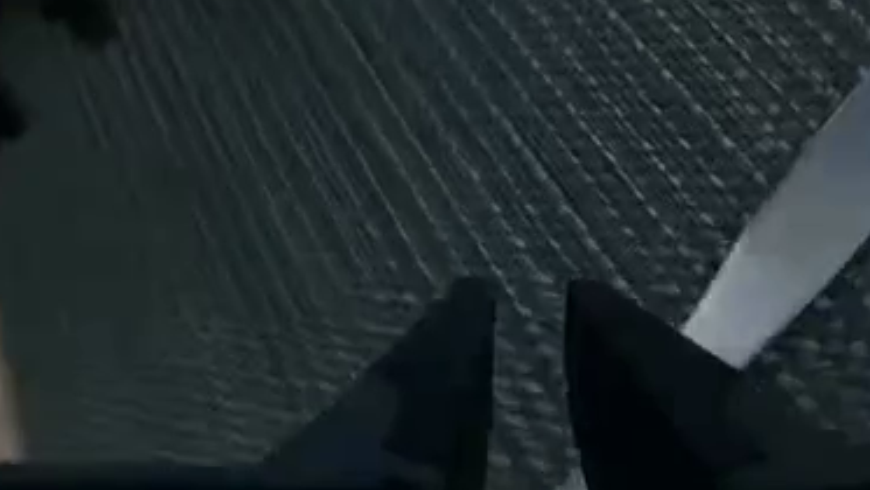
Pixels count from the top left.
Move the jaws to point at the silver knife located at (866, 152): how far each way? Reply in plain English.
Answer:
Needs 2.9 inches to the right and 0.3 inches up to point at the silver knife located at (866, 152).
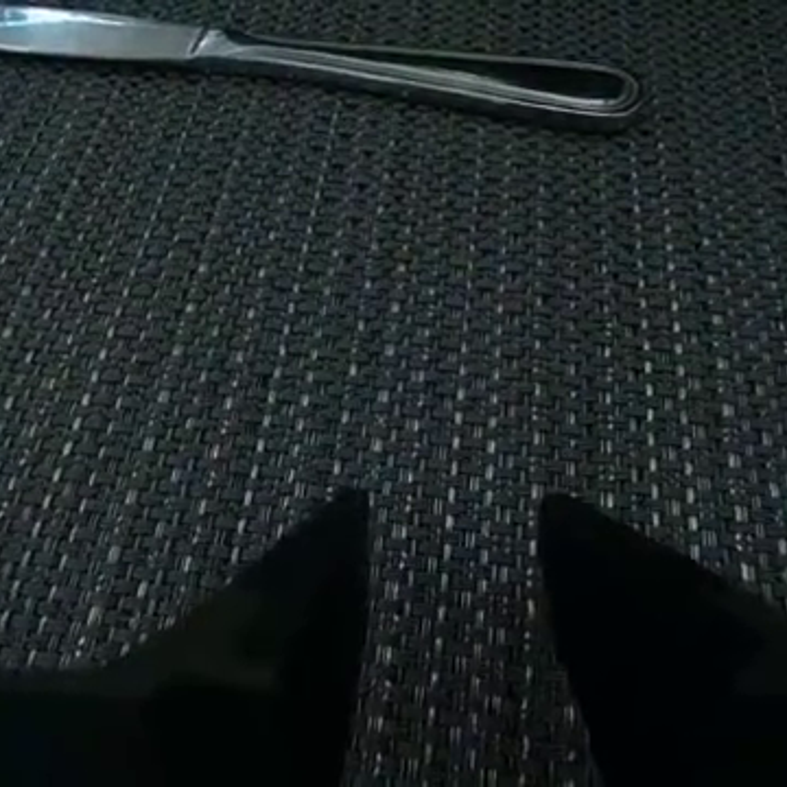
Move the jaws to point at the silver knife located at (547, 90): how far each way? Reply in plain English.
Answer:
Needs 1.2 inches to the right and 2.7 inches up to point at the silver knife located at (547, 90).
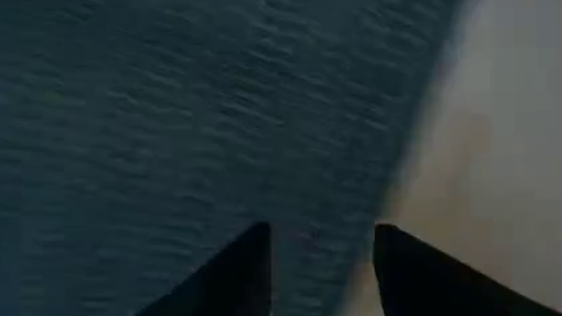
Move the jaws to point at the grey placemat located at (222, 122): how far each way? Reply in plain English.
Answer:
Needs 1.2 inches to the left and 0.7 inches up to point at the grey placemat located at (222, 122).
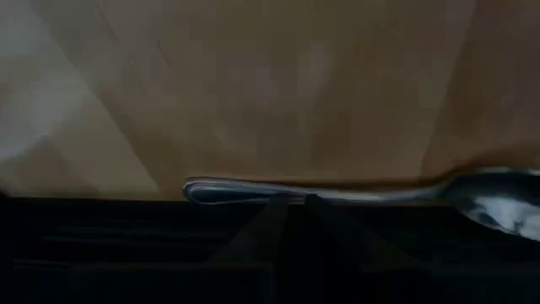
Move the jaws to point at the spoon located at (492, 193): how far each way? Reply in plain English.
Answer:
Needs 2.8 inches to the right and 0.3 inches up to point at the spoon located at (492, 193).
